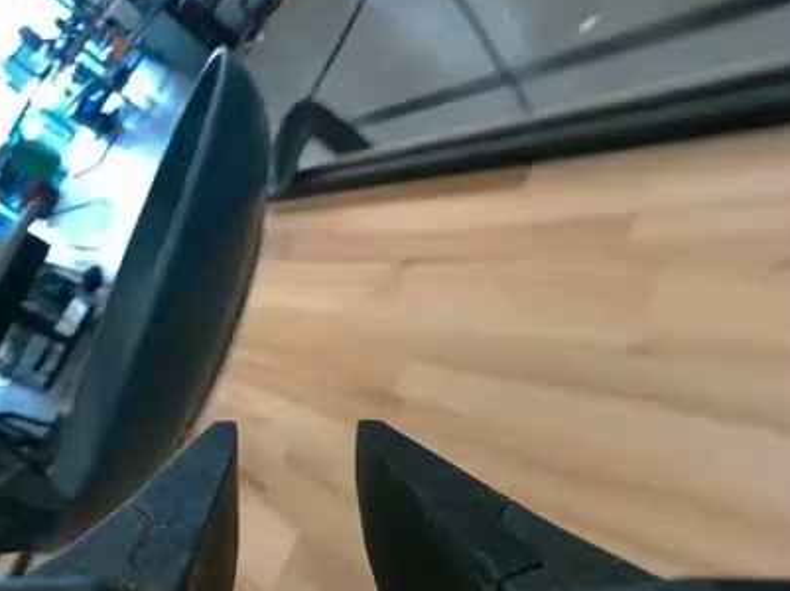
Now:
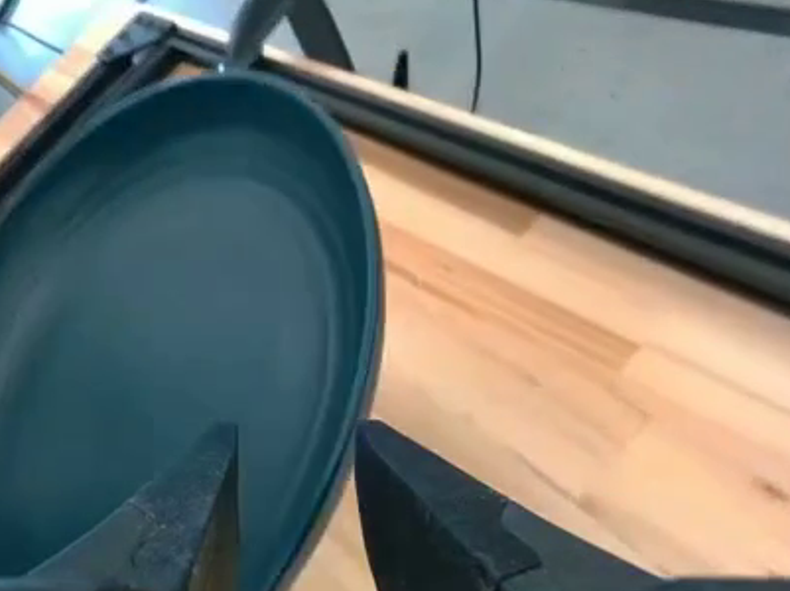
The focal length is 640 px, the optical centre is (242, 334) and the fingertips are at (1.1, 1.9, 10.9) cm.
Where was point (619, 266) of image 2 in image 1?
[607, 168]
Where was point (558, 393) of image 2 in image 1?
[576, 279]
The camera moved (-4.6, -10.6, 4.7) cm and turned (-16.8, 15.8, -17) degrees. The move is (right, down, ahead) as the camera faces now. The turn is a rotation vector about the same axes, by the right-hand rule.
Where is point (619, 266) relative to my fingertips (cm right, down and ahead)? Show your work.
Match in image 1: (607, 168)
Lens distortion: small
Corrected for the turn = (607, 168) rotated by (16.8, -15.8, 17) degrees = (482, 75)
Shift in y = 75 - 266 = -191 px
Pixels from centre = 75 - 334 = -259 px
Depth = (focal length × move down - pixels from centre × move ahead) / shift = (640 × (-10.6) - (-259) × 4.7) / (-191) = (-6784 - (-1217.3)) / (-191) = -5566.7 / (-191) = 29.1 cm
Right of the camera ≈ 17.4 cm
Down from the camera ≈ -3.1 cm
From the fingertips = (right, down, depth) - fingertips = (17.4, -3.1, 29.1) - (1.1, 1.9, 10.9) = (16.3, -5.0, 18.2) cm
Between the fingers? no
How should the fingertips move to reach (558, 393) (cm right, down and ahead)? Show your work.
Match in image 1: (576, 279)
Lens distortion: small
Corrected for the turn = (576, 279) rotated by (16.8, -15.8, 17) degrees = (415, 170)
Shift in y = 170 - 393 = -223 px
Pixels from centre = 170 - 334 = -164 px
Depth = (focal length × move down - pixels from centre × move ahead) / shift = (640 × (-10.6) - (-164) × 4.7) / (-223) = (-6784 - (-770.8)) / (-223) = -6013.2 / (-223) = 27.0 cm
Right of the camera ≈ 13.5 cm
Down from the camera ≈ 2.5 cm
From the fingertips = (right, down, depth) - fingertips = (13.5, 2.5, 27.0) - (1.1, 1.9, 10.9) = (12.4, 0.6, 16.1) cm
Between the fingers? no
